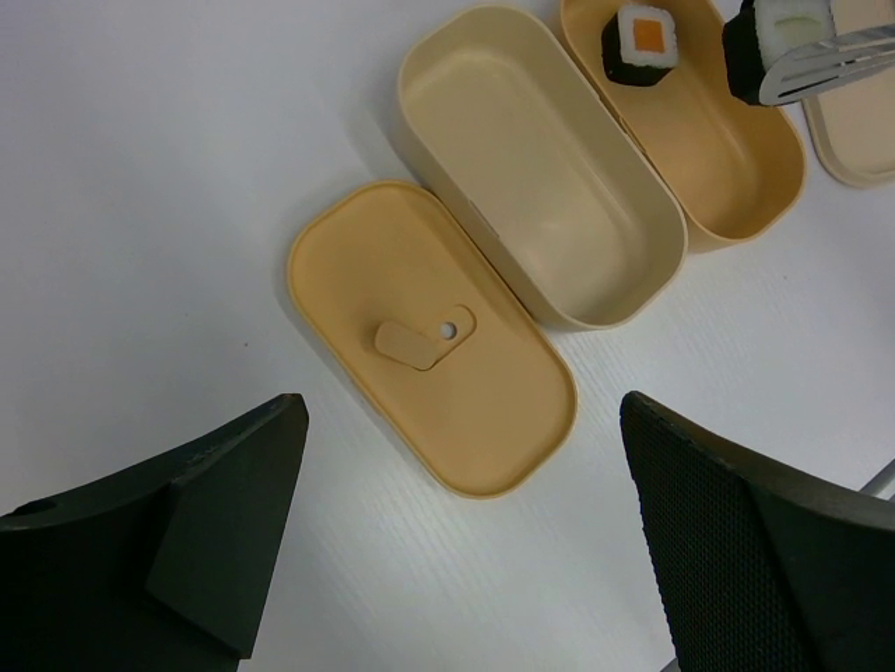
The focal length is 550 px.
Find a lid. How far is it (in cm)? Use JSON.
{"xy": [389, 280], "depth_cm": 30.6}
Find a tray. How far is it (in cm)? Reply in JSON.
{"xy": [511, 136], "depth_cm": 33.2}
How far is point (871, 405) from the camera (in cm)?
38.9
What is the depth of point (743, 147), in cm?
36.7
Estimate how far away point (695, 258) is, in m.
0.362
